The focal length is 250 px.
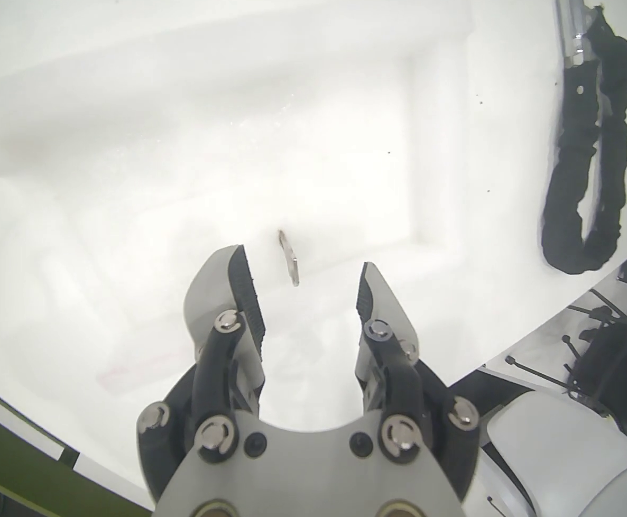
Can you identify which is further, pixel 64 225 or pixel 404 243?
pixel 404 243

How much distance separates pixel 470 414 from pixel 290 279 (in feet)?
0.433

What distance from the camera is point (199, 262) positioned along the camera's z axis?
162mm

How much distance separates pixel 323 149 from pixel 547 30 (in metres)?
0.224

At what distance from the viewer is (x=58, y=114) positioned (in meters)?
0.122

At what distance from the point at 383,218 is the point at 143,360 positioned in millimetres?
206

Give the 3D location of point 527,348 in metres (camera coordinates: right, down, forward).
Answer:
(1.594, 0.662, 1.797)

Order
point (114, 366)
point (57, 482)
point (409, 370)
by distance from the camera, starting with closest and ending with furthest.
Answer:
point (409, 370), point (114, 366), point (57, 482)

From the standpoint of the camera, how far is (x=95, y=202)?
134 millimetres

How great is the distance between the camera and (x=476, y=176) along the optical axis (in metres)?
0.215

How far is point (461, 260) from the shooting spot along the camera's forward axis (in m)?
0.244

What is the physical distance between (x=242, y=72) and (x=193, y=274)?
12.4 cm

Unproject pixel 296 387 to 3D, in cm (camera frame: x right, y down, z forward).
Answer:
(-1.7, 12.6, 24.0)

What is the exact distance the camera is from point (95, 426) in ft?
0.637

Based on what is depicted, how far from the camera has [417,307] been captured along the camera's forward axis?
0.248m

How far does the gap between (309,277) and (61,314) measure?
16.5cm

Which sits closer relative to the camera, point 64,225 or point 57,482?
point 64,225

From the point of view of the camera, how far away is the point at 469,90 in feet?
0.613

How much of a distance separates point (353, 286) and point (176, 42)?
0.180 meters

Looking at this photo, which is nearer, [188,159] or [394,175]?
[188,159]

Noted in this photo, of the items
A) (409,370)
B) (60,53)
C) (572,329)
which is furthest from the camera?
(572,329)

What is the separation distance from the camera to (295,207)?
0.546ft

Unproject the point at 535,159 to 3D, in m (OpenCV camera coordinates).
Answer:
(0.207, -0.093, 0.228)
